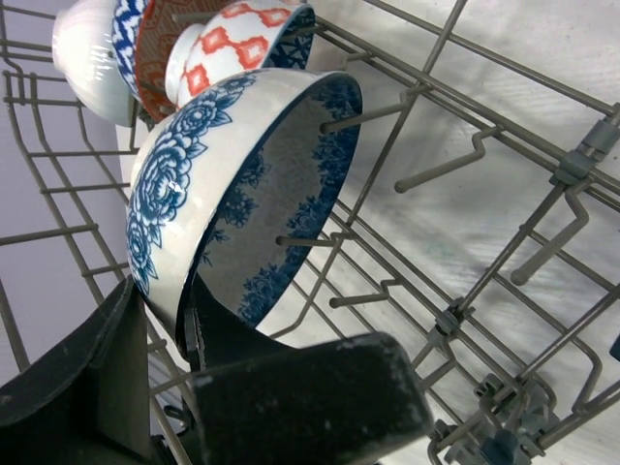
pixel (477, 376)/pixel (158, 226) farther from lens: pixel (477, 376)
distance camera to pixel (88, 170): 55.2 cm
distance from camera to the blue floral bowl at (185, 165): 10.7 cm
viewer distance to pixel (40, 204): 52.9 cm
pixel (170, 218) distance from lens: 10.8 cm
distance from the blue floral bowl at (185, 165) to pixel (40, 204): 55.1 cm
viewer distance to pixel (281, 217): 22.0 cm
